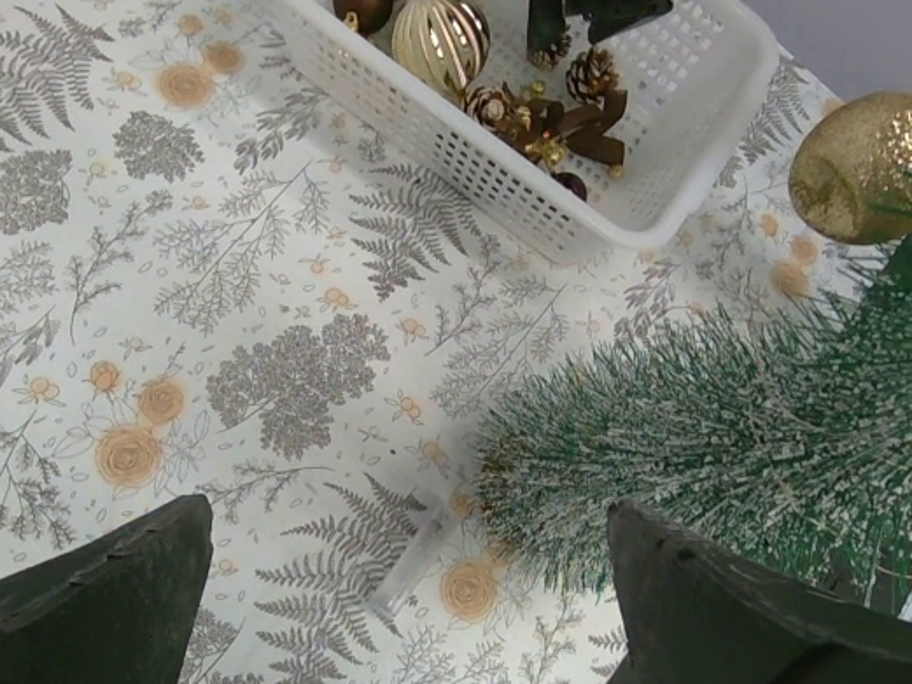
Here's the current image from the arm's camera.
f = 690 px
- What's the distance between the gripper's fingertips and the gold glitter bauble @ [856, 161], in mm? No need to be exact.
- 142 mm
